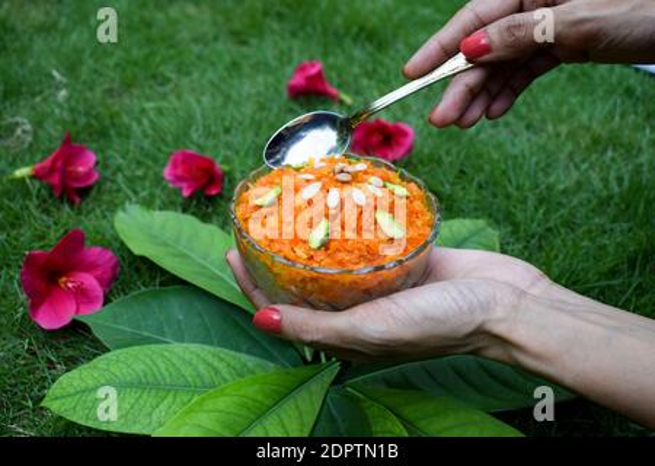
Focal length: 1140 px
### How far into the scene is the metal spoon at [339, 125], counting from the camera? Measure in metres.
0.680 metres

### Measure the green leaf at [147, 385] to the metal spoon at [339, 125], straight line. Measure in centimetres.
19.4 centimetres

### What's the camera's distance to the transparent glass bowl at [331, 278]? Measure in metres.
0.551 metres

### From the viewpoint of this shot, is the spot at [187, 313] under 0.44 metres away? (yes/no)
no

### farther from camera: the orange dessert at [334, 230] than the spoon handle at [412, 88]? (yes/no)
no

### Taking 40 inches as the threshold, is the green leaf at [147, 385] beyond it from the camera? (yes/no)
no

